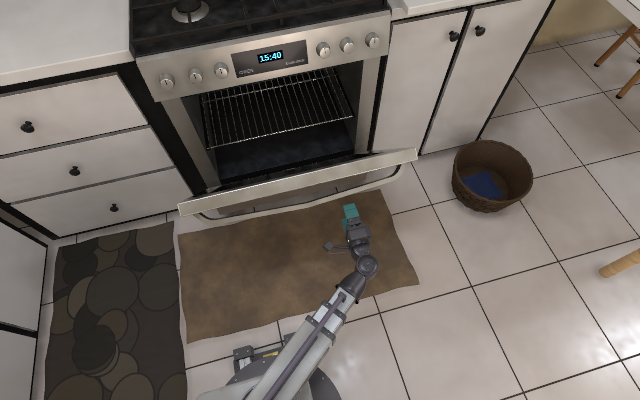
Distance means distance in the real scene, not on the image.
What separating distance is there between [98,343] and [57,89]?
1009mm

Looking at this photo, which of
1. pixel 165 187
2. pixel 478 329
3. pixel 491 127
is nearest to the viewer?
pixel 478 329

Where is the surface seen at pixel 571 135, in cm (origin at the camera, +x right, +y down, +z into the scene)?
(135.8, -34.8, 196.9)

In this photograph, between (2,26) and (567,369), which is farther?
(567,369)

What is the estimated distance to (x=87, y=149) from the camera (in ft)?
4.224

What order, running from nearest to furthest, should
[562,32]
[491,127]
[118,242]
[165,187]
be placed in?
[165,187] < [118,242] < [491,127] < [562,32]

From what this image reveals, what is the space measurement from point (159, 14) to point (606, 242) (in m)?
2.012

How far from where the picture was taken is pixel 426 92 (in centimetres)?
148.1

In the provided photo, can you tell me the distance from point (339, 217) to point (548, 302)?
0.958 meters

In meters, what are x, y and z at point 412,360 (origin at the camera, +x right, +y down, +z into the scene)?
(0.363, 0.631, 1.433)

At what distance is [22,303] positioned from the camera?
4.732ft

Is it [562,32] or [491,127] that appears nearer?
[491,127]

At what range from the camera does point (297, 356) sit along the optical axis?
0.920 meters

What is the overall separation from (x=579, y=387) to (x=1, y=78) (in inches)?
84.20

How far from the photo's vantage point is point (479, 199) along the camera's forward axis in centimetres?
161.3

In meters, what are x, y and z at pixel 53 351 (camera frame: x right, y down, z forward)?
(-1.077, 0.612, 1.473)

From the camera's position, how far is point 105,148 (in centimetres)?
130.6

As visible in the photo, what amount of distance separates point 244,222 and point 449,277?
3.172 feet

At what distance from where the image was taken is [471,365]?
142.0 cm

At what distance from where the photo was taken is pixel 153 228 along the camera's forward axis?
1.737 m

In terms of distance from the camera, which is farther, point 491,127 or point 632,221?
point 491,127

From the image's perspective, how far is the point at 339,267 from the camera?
162.4 cm

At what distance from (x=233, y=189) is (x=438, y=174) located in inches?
46.04
